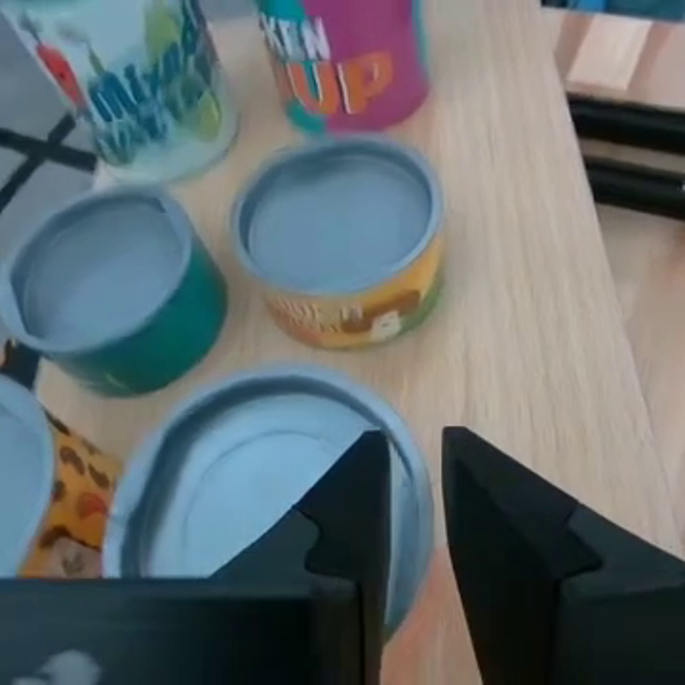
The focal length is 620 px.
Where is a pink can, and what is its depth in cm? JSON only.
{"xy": [347, 44], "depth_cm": 21.1}
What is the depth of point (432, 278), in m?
0.187
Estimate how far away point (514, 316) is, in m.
0.191
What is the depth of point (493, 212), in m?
0.211
